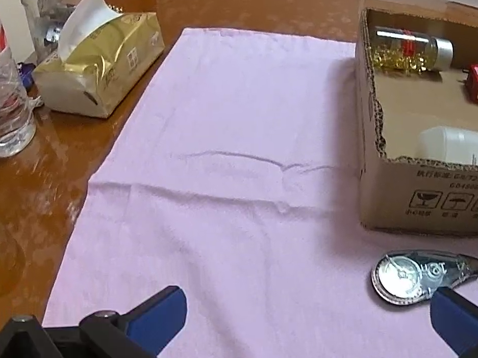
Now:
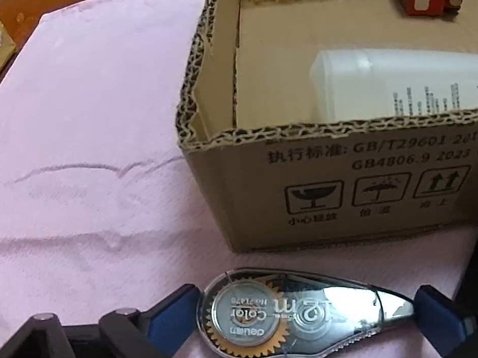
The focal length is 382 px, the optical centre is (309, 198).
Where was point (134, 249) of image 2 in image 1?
[298, 216]
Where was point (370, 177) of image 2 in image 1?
[455, 193]
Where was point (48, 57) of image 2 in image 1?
[201, 68]
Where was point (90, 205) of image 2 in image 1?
[262, 184]
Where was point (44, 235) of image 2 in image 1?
[223, 196]
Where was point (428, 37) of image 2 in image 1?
out of view
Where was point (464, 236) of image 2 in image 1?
out of view
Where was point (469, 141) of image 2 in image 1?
out of view
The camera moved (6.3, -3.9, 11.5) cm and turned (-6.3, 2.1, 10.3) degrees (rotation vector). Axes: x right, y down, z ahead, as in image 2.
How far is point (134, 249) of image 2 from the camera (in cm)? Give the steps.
Match in image 1: (298, 216)
Lens distortion: too large to triangulate
Depth by eye ≈ 16.4 cm
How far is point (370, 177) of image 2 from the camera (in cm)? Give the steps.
Match in image 1: (455, 193)
Lens distortion: too large to triangulate
Depth by eye ≈ 12.5 cm
